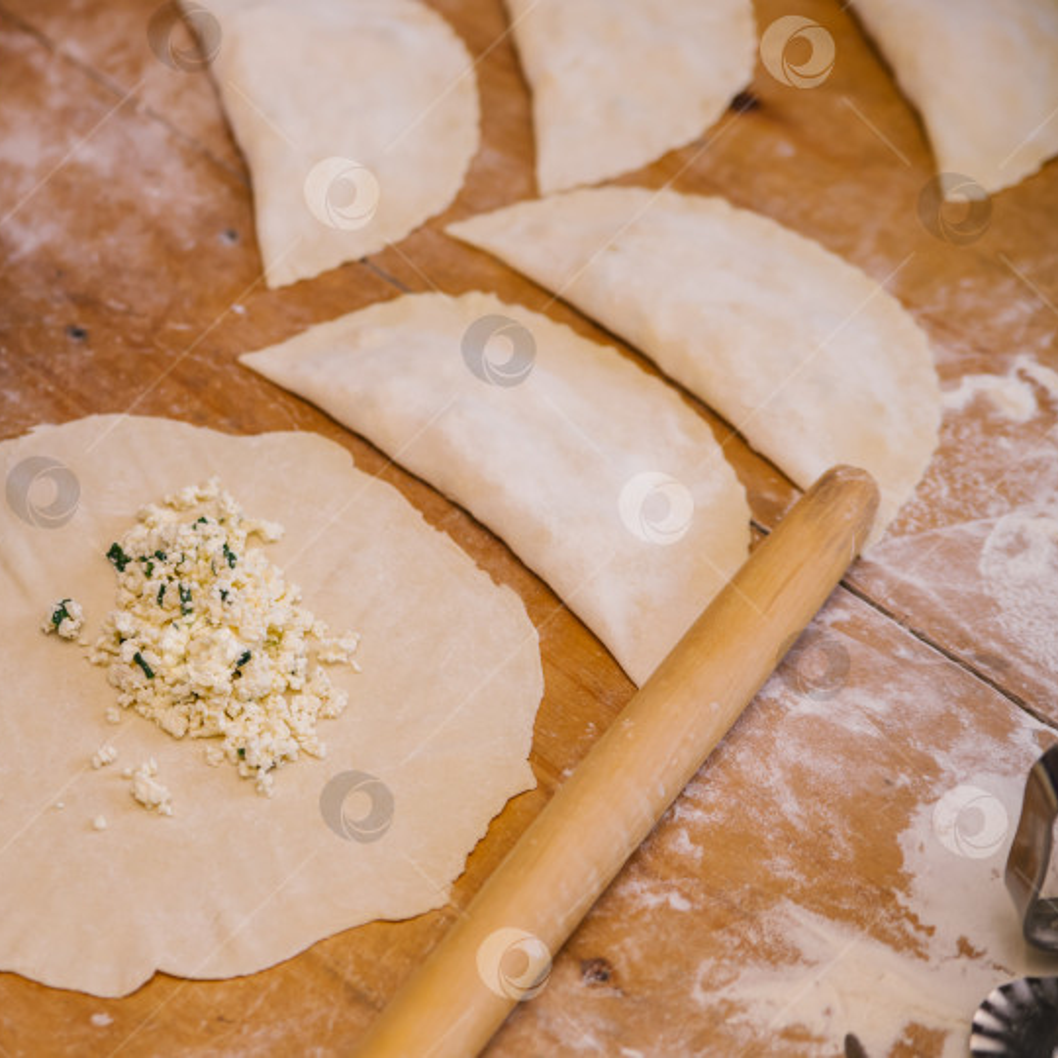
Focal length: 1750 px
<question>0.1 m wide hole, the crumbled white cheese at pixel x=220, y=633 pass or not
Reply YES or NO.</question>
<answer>YES</answer>
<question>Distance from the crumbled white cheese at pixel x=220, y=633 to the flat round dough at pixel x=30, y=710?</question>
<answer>0.066 m</answer>
